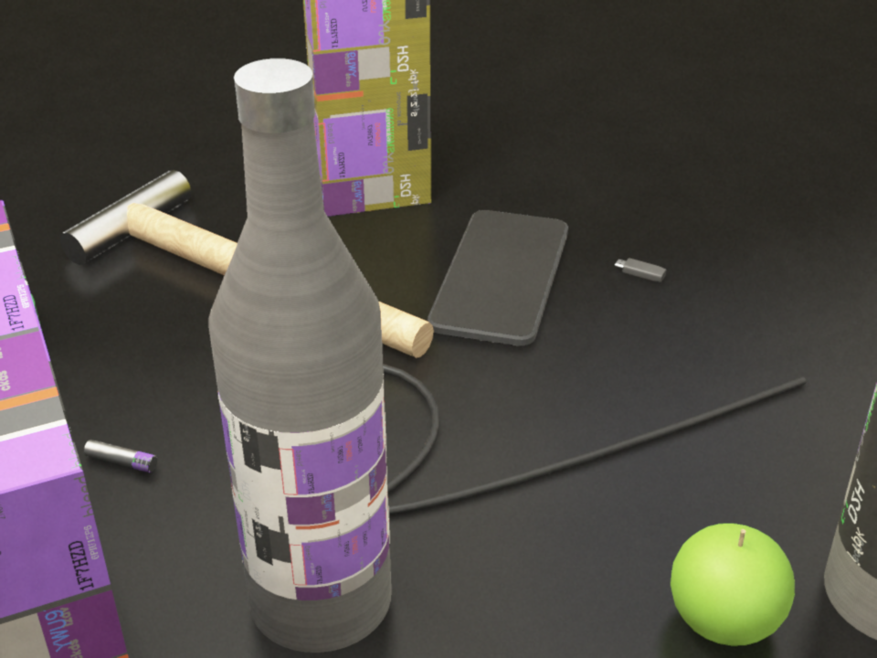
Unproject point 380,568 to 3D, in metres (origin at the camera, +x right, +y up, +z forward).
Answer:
(-0.029, -0.121, 0.618)

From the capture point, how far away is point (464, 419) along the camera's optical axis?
0.77 meters

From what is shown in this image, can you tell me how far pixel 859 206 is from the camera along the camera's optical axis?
3.182ft

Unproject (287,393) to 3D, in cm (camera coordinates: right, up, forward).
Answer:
(-6.4, -2.7, 52.1)

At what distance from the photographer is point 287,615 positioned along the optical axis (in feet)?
2.00

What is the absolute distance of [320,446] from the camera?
54.1 centimetres

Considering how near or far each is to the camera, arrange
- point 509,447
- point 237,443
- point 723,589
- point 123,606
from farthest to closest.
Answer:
point 509,447 > point 123,606 > point 723,589 > point 237,443

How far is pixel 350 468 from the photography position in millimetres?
558

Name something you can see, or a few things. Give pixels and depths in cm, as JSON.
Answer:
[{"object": "plug", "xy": [641, 270], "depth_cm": 88.7}]

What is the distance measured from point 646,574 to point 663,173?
44.0 centimetres

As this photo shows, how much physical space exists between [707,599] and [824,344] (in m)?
0.29

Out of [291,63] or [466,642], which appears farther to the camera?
[466,642]

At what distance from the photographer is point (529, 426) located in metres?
0.76

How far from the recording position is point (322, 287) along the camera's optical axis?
0.51m

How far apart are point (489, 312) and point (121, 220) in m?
0.29

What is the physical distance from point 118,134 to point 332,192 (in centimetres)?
24.0

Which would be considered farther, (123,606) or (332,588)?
(123,606)

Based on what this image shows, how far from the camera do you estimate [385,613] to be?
0.64 metres
